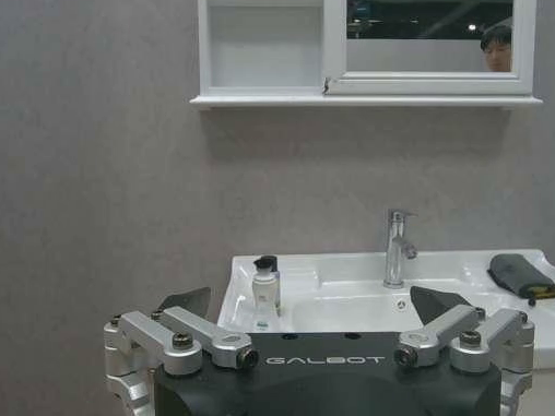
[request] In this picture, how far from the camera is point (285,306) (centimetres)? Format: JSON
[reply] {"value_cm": 89.3}
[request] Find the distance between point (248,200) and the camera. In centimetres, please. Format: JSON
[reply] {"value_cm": 99.3}
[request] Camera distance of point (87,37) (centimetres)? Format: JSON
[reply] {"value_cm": 88.2}
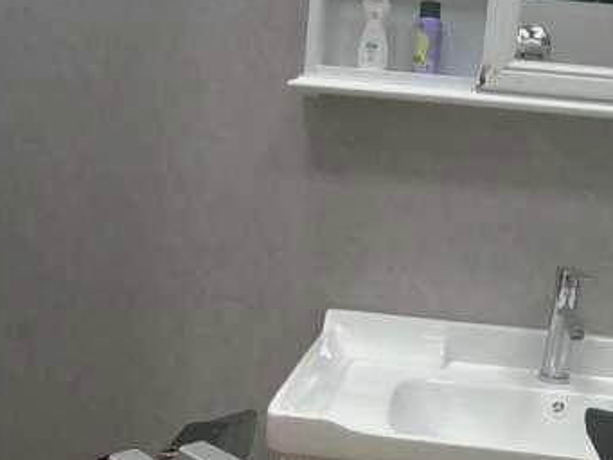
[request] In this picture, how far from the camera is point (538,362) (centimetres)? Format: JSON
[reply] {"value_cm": 111.9}
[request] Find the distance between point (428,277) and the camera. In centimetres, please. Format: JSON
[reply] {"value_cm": 118.6}
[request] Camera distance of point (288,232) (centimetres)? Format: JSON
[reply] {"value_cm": 123.1}
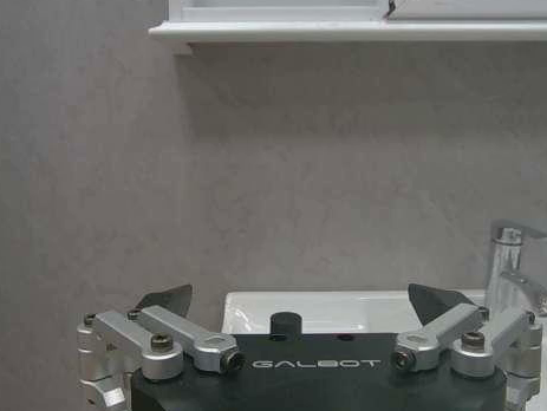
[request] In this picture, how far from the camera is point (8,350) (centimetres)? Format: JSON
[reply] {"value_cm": 63.6}
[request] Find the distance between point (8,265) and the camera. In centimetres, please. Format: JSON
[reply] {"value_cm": 61.3}
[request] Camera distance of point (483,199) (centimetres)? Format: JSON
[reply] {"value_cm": 66.8}
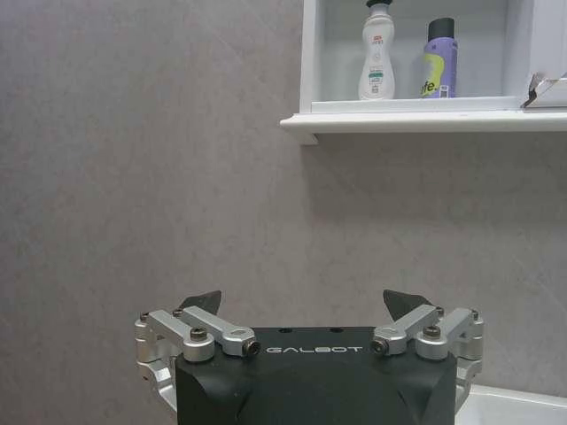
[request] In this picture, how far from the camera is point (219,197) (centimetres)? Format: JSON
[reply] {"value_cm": 61.8}
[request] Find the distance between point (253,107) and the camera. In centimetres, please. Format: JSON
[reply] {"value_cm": 59.9}
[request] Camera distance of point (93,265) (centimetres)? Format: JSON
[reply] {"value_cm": 69.3}
